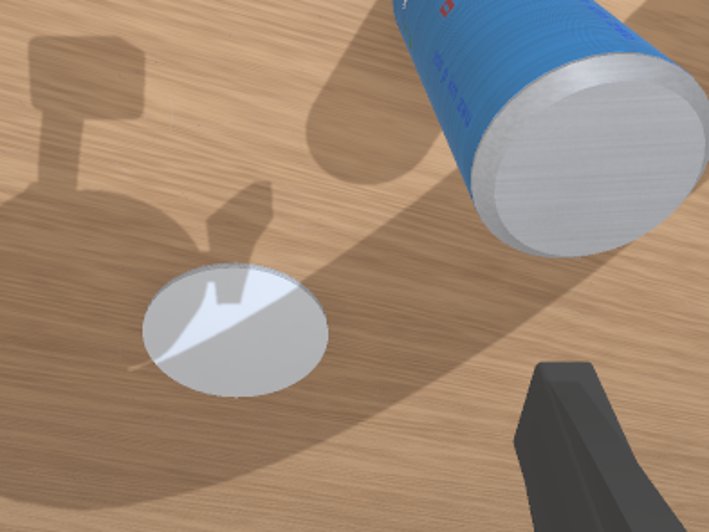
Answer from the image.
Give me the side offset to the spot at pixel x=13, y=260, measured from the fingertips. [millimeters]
left: 140
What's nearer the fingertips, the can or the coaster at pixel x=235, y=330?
can
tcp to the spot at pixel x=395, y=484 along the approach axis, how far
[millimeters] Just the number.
189
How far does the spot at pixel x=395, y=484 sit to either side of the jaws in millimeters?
right: 66
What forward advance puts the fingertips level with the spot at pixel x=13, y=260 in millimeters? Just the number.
181
